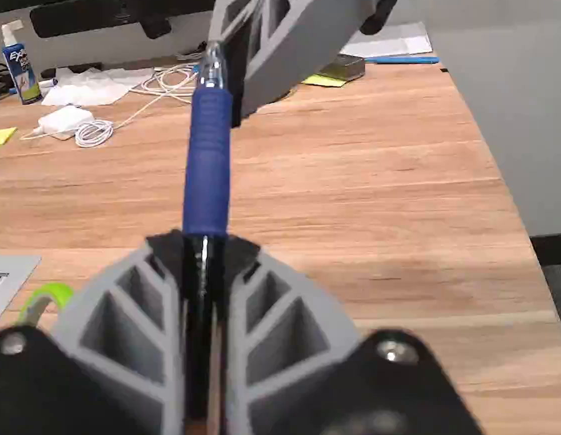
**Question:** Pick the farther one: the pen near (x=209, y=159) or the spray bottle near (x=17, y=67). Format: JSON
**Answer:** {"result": "spray bottle"}

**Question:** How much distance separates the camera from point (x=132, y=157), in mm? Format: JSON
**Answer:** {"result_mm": 723}

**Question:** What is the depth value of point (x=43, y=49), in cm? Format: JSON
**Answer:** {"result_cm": 117.1}

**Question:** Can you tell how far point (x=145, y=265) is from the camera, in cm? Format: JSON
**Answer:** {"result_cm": 10.4}

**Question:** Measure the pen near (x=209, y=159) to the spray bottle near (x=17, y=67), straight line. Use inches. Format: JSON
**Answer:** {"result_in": 42.3}

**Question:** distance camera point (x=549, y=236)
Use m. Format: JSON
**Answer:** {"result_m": 1.403}

